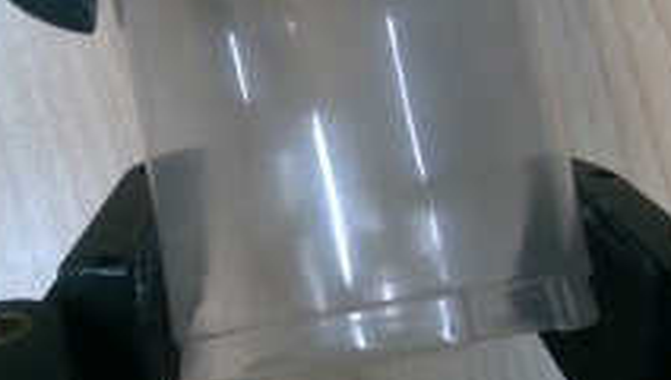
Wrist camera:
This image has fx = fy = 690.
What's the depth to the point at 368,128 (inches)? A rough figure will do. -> Around 3 inches
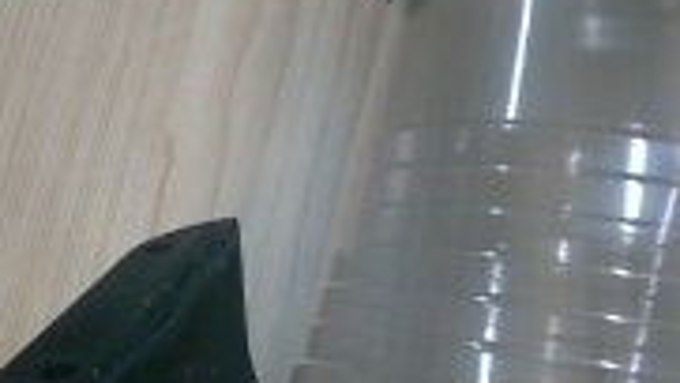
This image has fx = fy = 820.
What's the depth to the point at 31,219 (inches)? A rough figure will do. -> Around 9 inches
